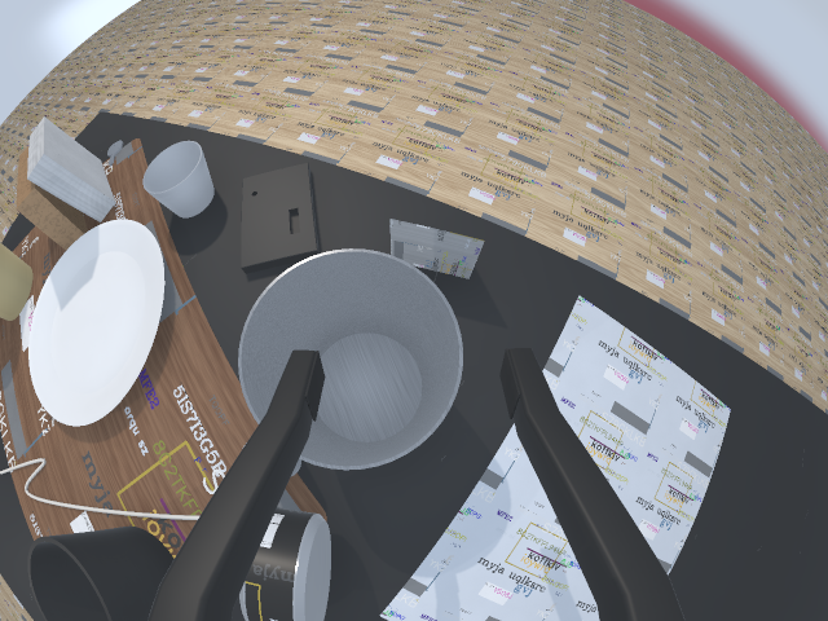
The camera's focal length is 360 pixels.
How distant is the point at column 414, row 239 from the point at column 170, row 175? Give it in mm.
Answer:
263
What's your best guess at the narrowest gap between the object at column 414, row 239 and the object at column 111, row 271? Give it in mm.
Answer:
195
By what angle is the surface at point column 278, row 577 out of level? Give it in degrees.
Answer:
20
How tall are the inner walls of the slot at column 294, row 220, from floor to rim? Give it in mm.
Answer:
6
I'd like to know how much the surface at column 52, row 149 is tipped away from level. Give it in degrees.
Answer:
78
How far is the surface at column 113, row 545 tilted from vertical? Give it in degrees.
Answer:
2
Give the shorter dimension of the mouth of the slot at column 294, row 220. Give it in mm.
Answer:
8
